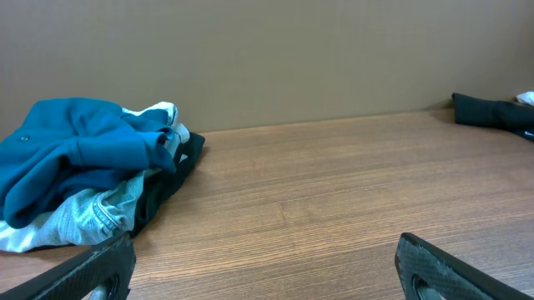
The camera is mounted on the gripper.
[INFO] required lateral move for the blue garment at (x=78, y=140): Left.
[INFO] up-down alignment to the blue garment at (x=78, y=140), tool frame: Down 0.050 m.
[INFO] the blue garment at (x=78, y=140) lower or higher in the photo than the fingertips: Higher.
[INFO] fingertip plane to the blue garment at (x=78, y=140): 0.204 m.
